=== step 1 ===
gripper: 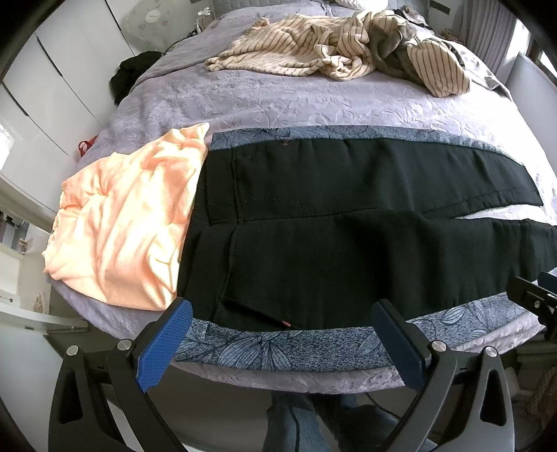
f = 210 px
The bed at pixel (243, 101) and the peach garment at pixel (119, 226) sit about 35.4 centimeters from each other.
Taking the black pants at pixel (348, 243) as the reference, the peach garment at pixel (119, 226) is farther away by 4.8 centimeters.
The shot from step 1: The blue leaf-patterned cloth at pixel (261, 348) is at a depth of 21.3 centimeters.
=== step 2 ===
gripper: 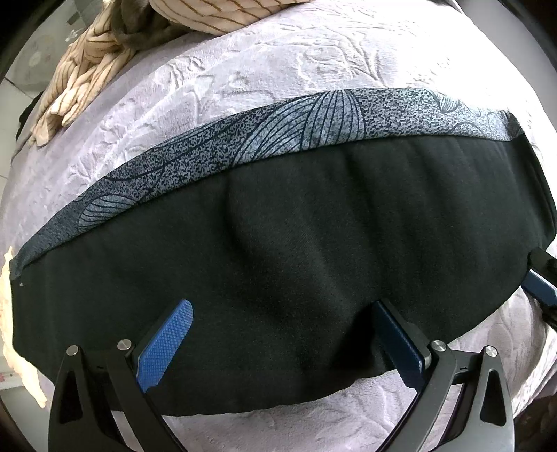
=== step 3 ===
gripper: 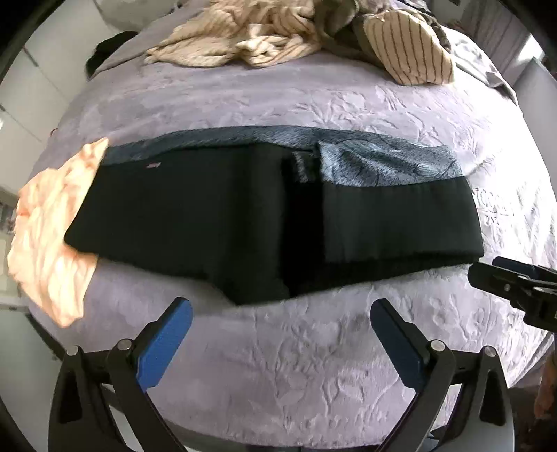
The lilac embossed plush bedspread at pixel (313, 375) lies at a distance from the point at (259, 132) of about 28.3 centimeters.
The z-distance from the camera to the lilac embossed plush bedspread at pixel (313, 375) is 18.7 centimeters.
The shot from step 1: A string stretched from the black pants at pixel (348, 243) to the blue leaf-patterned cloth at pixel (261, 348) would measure 15.6 centimeters.
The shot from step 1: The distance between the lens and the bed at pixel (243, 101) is 39.3 centimeters.
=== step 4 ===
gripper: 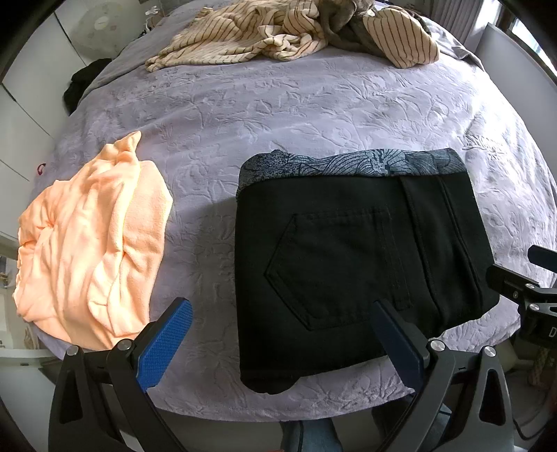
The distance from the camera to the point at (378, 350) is 14.2 centimeters.
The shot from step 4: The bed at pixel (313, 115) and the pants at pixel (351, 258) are 22.9 centimeters apart.
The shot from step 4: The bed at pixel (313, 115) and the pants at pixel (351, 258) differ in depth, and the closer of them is the pants.
